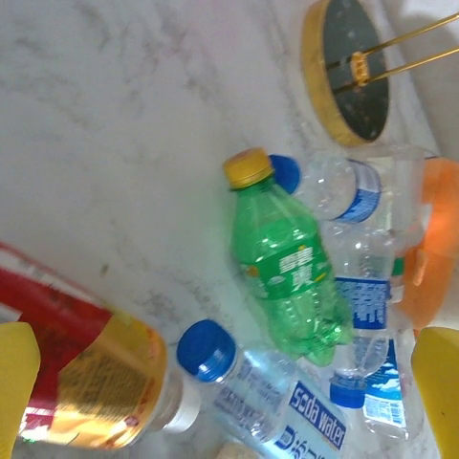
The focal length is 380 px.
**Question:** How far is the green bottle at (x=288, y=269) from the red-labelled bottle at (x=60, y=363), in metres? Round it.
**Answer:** 0.15 m

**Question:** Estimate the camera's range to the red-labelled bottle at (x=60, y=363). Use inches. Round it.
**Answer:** 5 in

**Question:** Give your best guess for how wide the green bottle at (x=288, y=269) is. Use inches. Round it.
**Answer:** 2 in

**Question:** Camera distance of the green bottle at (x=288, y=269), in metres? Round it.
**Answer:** 0.24 m

